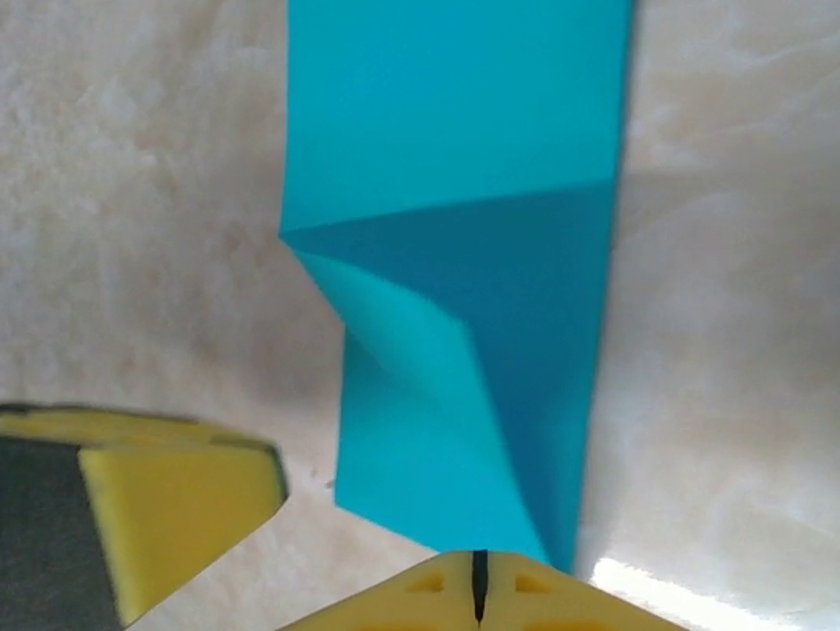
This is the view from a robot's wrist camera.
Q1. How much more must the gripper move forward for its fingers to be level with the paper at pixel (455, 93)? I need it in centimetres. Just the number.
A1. 12.8

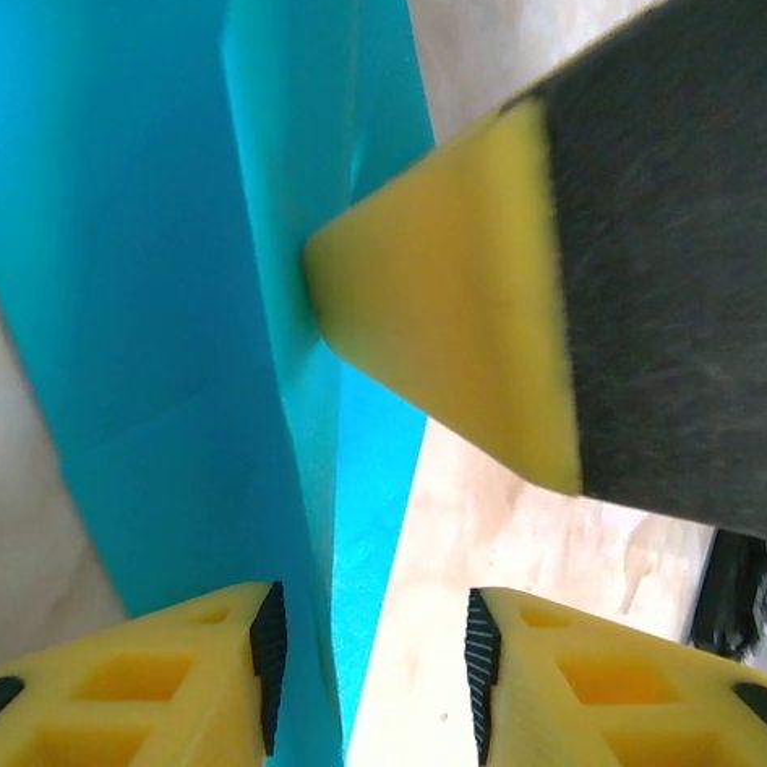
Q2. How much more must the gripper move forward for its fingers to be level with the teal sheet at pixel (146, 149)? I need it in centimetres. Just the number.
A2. 2.6

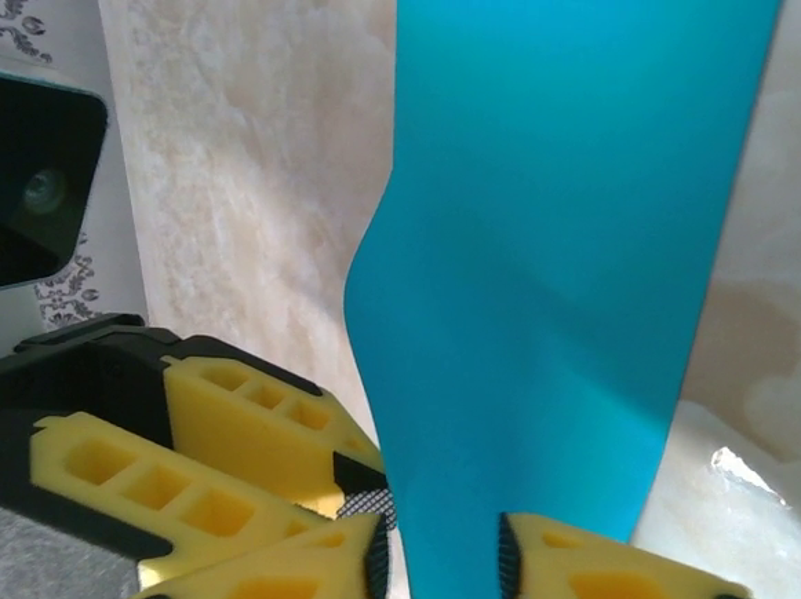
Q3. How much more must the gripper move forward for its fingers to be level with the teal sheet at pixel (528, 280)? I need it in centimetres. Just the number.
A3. 5.1

